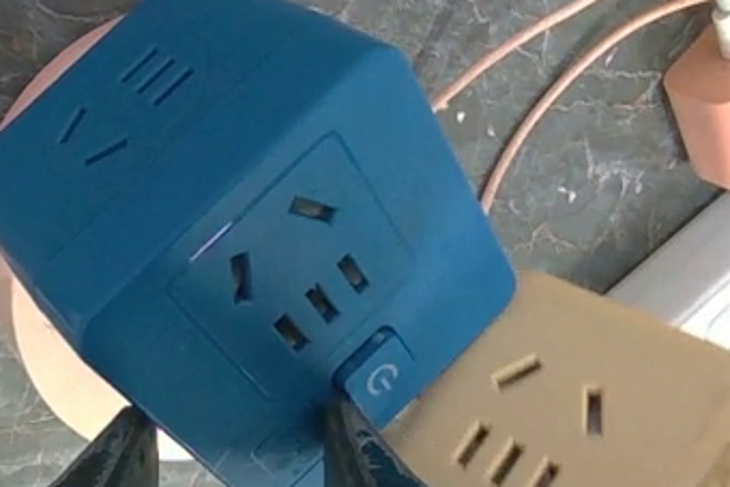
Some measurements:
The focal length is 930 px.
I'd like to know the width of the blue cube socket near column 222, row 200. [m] 0.076 m
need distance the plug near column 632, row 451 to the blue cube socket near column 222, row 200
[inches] 2.9 in
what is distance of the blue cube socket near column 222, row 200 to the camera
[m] 0.121 m
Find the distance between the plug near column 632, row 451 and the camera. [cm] 13.8 cm
